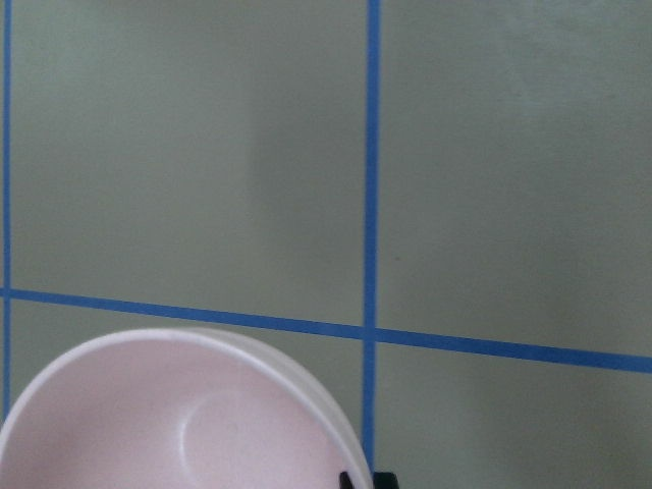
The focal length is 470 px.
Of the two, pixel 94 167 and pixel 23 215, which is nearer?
pixel 94 167

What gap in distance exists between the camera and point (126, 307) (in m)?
0.433

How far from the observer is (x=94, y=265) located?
44.6 cm

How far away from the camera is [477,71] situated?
1.062 ft

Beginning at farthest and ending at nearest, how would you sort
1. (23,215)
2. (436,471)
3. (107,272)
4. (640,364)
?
(23,215) > (107,272) > (436,471) > (640,364)

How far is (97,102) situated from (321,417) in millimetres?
402

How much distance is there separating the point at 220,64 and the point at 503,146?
23.7cm

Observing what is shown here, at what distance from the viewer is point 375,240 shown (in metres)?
0.351

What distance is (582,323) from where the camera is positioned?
305mm

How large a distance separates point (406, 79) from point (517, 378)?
22.3cm

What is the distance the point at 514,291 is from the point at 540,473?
12.3 cm

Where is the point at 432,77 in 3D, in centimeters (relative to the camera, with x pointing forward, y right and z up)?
(33.4, 7.5, 11.7)

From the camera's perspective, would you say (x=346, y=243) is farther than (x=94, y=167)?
No

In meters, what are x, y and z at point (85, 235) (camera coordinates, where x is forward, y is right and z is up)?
(0.449, -0.231, 0.007)

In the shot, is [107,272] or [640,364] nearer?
[640,364]

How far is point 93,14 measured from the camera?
441 mm

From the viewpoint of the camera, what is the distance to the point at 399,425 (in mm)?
348

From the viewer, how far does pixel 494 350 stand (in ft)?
1.063

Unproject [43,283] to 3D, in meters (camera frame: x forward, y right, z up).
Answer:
(0.469, -0.283, -0.041)

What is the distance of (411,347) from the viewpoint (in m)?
0.343

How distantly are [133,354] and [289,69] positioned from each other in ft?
0.872

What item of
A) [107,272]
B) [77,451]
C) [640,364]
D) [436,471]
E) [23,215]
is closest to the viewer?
[77,451]

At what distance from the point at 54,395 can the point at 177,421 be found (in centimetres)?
4.9
